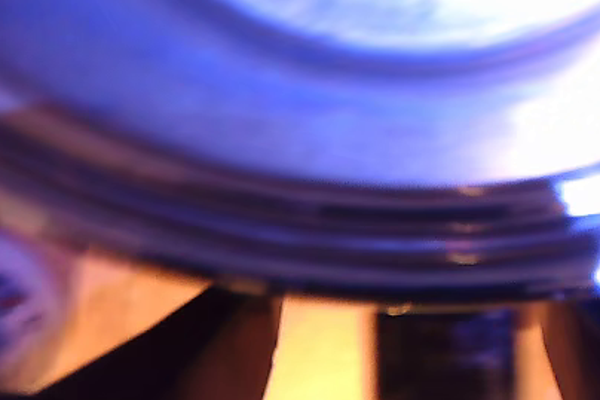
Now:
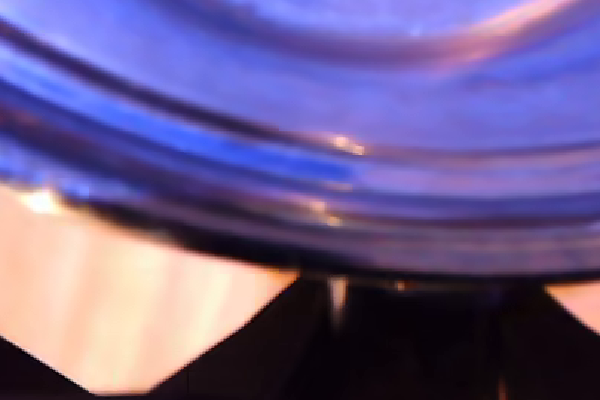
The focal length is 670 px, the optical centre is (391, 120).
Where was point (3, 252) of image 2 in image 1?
out of view
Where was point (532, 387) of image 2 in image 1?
on the gripper
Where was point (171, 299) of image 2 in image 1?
out of view
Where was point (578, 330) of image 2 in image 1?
on the gripper
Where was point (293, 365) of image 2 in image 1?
on the gripper
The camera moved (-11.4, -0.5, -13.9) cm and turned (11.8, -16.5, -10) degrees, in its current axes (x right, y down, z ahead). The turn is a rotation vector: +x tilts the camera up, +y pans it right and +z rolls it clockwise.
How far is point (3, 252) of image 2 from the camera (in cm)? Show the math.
Match in image 1: out of view, so can't triangulate
Depth ≈ 30.8 cm
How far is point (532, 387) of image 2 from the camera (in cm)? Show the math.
Match in image 1: it moves with the camera, so can't triangulate
Depth ≈ 8.9 cm
